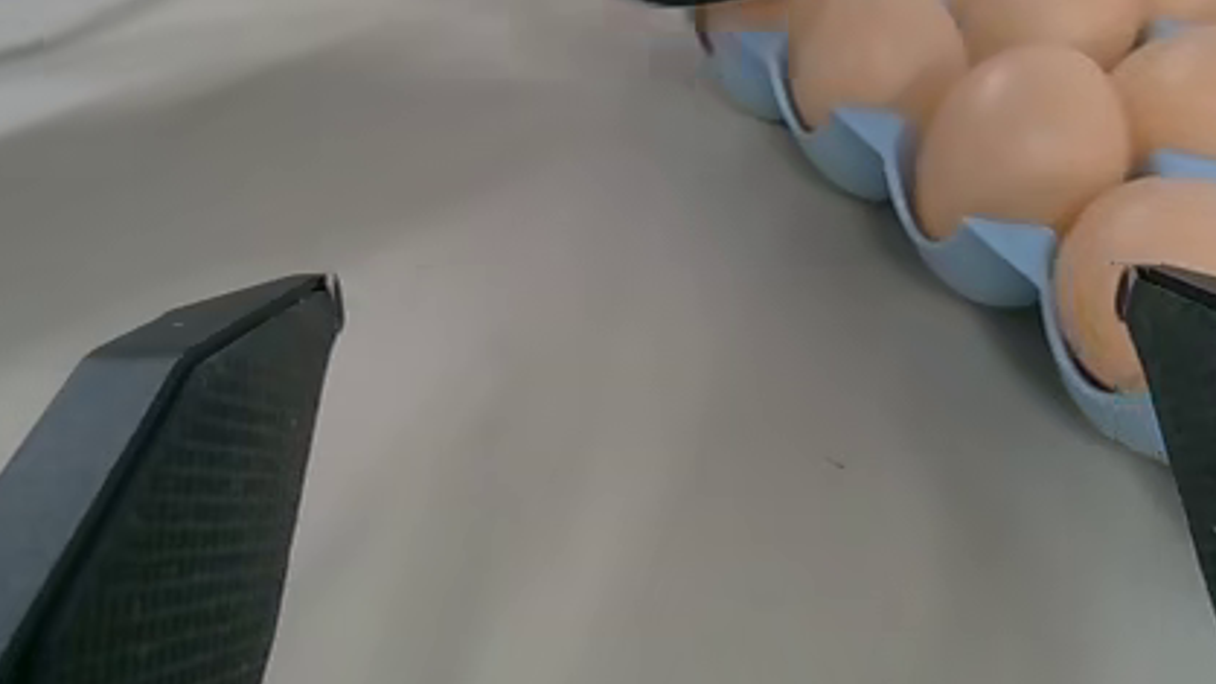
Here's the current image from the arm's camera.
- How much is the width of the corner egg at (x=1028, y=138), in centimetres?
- Approximately 4.0 centimetres.
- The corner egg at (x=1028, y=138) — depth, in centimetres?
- 22.1 centimetres, roughly.
